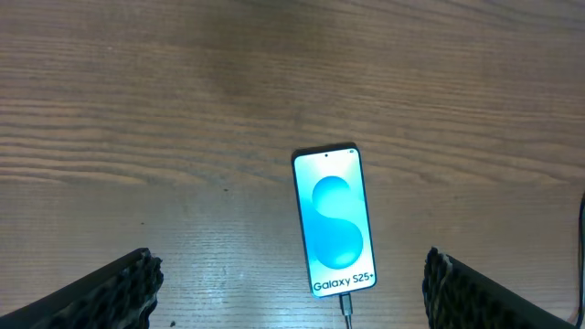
Query: Going 0.3m along the direction the fingers point: short of the phone @ (332, 202) still? Answer yes or no.
Result: No
Query: How far should the hand move laterally to line up with the phone @ (332, 202) in metres?
Result: 0.040m to the right
